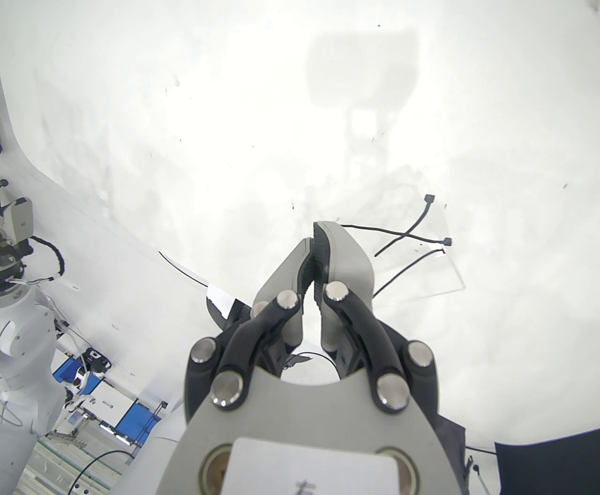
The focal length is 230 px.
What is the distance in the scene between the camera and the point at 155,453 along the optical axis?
39.0 cm

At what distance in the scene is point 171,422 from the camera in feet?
1.452

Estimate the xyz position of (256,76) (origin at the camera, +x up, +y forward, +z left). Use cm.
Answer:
(11.9, 16.2, 3.8)

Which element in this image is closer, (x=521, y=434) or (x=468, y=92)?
(x=468, y=92)

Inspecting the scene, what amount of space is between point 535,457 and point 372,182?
2.057ft

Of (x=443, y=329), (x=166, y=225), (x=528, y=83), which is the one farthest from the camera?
(x=166, y=225)

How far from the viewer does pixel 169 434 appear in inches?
16.51

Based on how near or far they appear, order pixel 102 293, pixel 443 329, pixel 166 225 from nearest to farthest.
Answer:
pixel 443 329 < pixel 166 225 < pixel 102 293

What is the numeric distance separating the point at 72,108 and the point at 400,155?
1.159 feet

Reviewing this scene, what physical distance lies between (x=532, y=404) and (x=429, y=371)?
392 millimetres

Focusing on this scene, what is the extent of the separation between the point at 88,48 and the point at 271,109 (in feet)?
0.647

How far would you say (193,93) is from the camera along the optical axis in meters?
0.183

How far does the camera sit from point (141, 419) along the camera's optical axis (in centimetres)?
438.1

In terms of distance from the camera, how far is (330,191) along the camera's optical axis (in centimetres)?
19.7

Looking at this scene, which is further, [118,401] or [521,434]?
[118,401]

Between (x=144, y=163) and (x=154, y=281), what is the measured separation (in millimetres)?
2066

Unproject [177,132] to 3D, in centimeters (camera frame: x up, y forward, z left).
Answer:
(10.0, 20.7, 12.5)

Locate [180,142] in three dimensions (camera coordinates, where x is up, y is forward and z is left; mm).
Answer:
(92, 213, 125)

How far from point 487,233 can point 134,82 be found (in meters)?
0.334

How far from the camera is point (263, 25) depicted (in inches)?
5.65

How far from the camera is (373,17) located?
4.99 inches

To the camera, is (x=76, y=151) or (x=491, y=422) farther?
(x=491, y=422)

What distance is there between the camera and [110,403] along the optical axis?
4.325 meters
